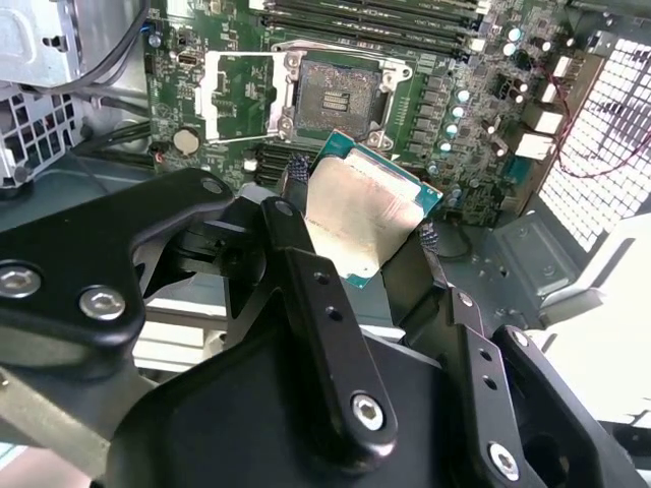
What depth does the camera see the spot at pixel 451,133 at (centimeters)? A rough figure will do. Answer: 31cm
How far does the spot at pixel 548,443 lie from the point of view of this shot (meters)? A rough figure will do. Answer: 0.09m
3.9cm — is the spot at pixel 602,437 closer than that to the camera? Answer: No
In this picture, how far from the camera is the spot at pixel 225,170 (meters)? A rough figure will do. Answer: 0.34m
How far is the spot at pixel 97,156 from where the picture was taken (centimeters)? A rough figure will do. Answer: 35cm
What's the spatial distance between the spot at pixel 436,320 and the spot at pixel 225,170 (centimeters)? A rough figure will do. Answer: 27cm
